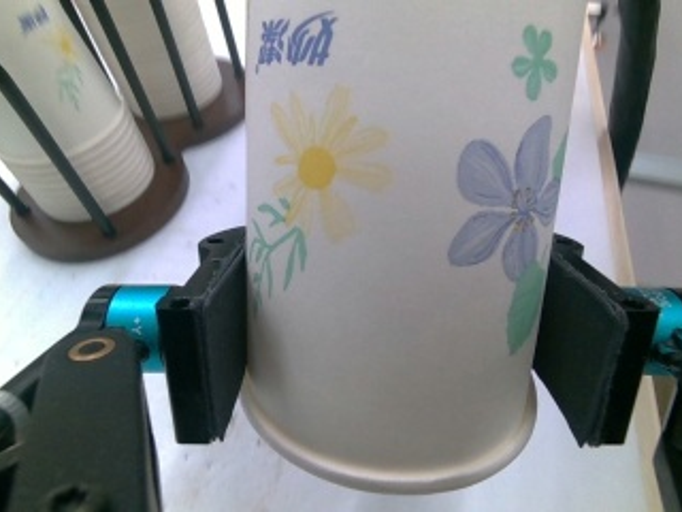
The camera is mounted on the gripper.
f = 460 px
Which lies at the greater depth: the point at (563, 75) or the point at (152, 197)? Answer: the point at (152, 197)
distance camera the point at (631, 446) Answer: 18.5 cm
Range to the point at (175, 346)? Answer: 6.4 cm
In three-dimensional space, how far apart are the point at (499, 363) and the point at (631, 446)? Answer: 16.5 cm
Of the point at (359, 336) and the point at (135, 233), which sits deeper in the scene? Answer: the point at (135, 233)
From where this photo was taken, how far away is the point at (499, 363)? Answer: 6.6 cm
